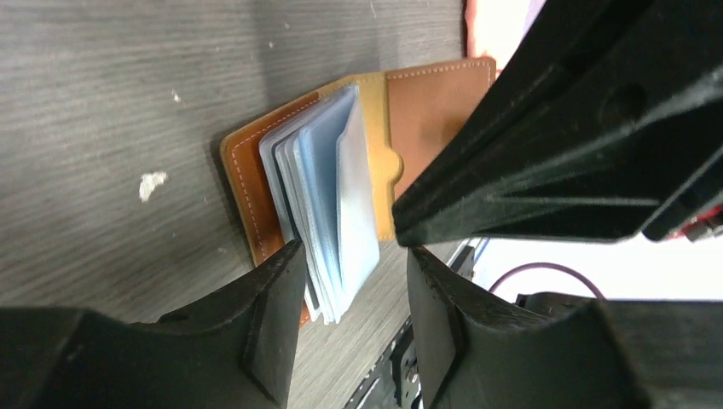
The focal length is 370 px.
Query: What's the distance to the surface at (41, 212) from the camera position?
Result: 3 in
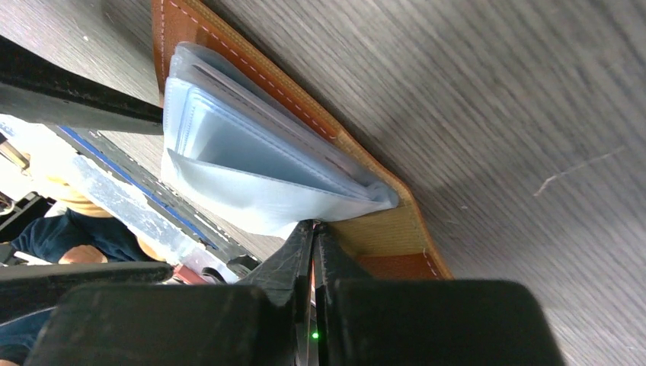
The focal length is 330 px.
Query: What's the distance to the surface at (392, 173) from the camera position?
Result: 4 in
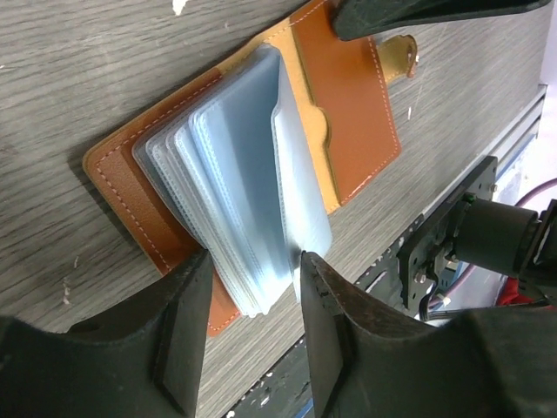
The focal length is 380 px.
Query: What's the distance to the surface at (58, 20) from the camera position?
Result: 4 in
